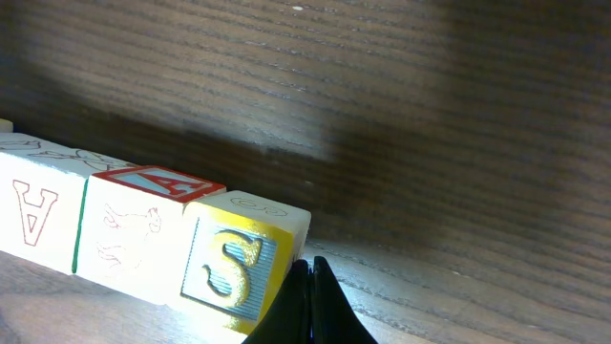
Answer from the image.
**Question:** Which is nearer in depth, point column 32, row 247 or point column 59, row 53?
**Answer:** point column 32, row 247

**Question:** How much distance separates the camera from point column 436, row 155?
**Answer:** 101 millimetres

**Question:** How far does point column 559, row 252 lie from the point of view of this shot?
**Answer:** 99 millimetres

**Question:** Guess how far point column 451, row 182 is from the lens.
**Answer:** 101 millimetres

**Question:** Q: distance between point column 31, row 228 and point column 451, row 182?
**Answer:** 131 millimetres

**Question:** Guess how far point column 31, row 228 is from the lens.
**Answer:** 92 millimetres

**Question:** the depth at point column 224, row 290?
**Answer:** 83 millimetres

